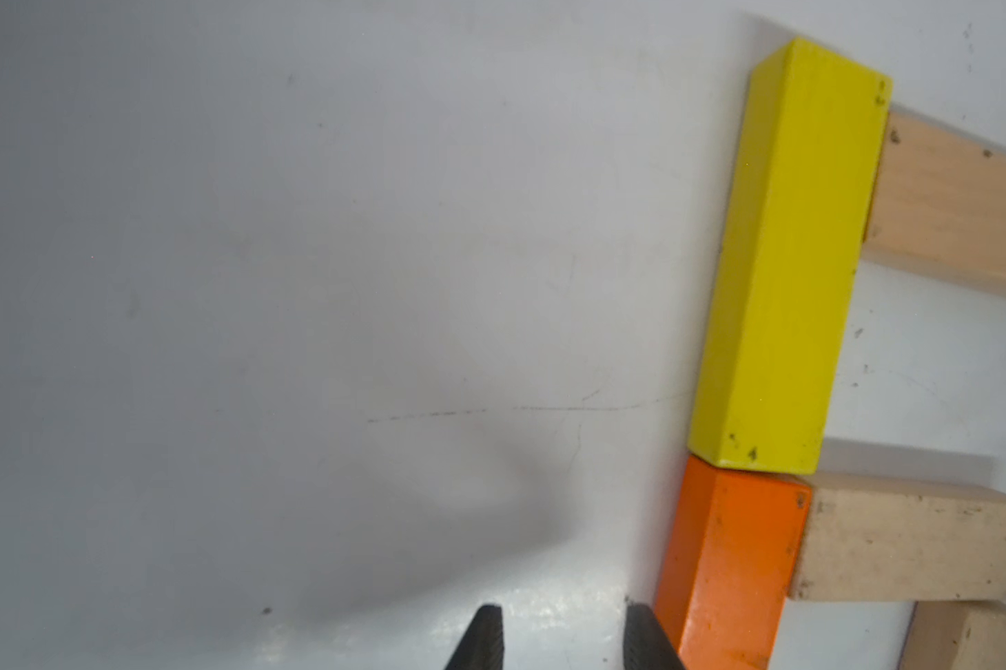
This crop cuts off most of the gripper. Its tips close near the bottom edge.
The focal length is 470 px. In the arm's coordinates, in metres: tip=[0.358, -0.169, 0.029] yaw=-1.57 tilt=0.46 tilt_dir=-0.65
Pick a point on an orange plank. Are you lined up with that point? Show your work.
Orange plank: pixel (725, 577)
Spot straight below the gripper: (543, 584)
Offset right in the image: about 0.041 m
Offset up in the image: about 0.002 m
Image right, in the arm's axes = (cos(yaw), sin(yaw)) = (cos(-1.57), sin(-1.57)) = (0.001, -1.000)
Image up, in the arm's axes = (-sin(yaw), cos(yaw)) = (1.000, 0.001)
Move = offset right * image right + offset up * image up = 0.041 * (0.001, -1.000) + 0.002 * (1.000, 0.001) = (0.002, -0.041) m
Goal = tip + move = (0.358, -0.169) + (0.002, -0.041) = (0.360, -0.210) m
Distance to move = sqrt(0.002^2 + (-0.041)^2) = 0.041 m
Lined up (within 0.02 m)? 0.041 >= 0.02, so no
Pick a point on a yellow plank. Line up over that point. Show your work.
Yellow plank: pixel (790, 255)
Spot straight below the gripper: (543, 584)
Offset right in the image: about 0.052 m
Offset up in the image: about 0.072 m
Image right, in the arm's axes = (cos(yaw), sin(yaw)) = (cos(-1.57), sin(-1.57)) = (0.001, -1.000)
Image up, in the arm's axes = (-sin(yaw), cos(yaw)) = (1.000, 0.001)
Move = offset right * image right + offset up * image up = 0.052 * (0.001, -1.000) + 0.072 * (1.000, 0.001) = (0.072, -0.052) m
Goal = tip + move = (0.358, -0.169) + (0.072, -0.052) = (0.430, -0.221) m
Distance to move = sqrt(0.072^2 + (-0.052)^2) = 0.089 m
Lined up before the move (within 0.02 m)? 0.089 >= 0.02, so no
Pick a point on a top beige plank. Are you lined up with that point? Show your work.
Top beige plank: pixel (983, 212)
Spot straight below the gripper: (543, 584)
Offset right in the image: about 0.112 m
Offset up in the image: about 0.084 m
Image right, in the arm's axes = (cos(yaw), sin(yaw)) = (cos(-1.57), sin(-1.57)) = (0.001, -1.000)
Image up, in the arm's axes = (-sin(yaw), cos(yaw)) = (1.000, 0.001)
Move = offset right * image right + offset up * image up = 0.112 * (0.001, -1.000) + 0.084 * (1.000, 0.001) = (0.084, -0.112) m
Goal = tip + move = (0.358, -0.169) + (0.084, -0.112) = (0.442, -0.281) m
Distance to move = sqrt(0.084^2 + (-0.112)^2) = 0.140 m
Lined up (within 0.02 m)? 0.140 >= 0.02, so no
